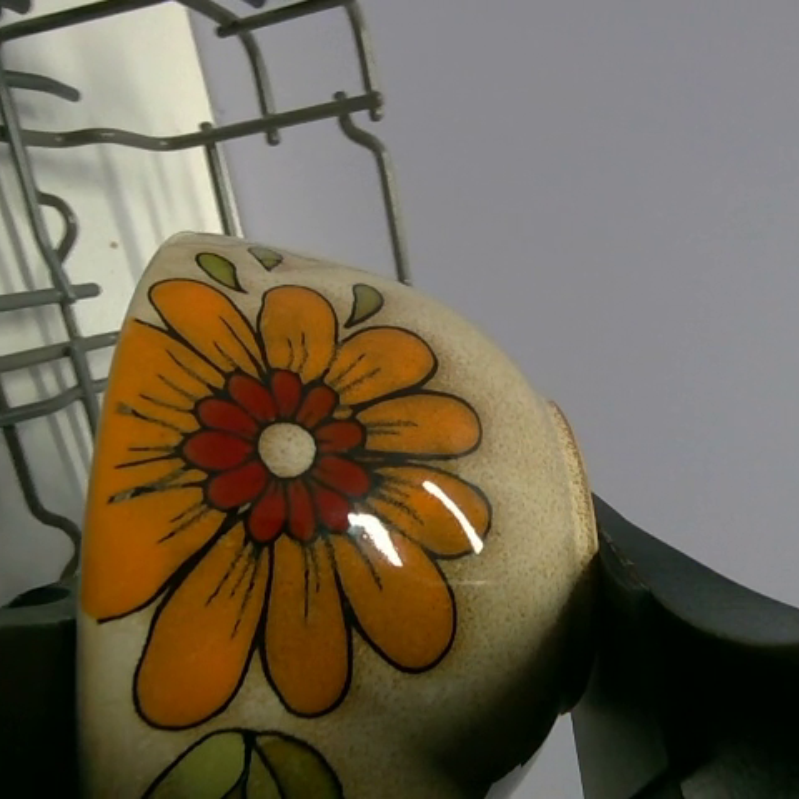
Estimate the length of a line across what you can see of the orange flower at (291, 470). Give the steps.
Real size ≈ 5.0 cm
Endpoints: (274, 688), (307, 288)
Size in the image = √((307 − 274)² + (688 − 288)²) = 401 px
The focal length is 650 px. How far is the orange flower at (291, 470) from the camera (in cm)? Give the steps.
Distance = focal length × real size ÷ size in the image = 650 × 5.0 ÷ 401 = 8.1 cm
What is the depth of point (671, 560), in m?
0.09
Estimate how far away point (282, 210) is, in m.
0.29
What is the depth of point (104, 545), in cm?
6.6
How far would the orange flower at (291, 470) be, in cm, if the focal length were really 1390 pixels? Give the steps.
Distance = focal length × real size ÷ size in the image = 1390 × 5.0 ÷ 401 = 17.3 cm
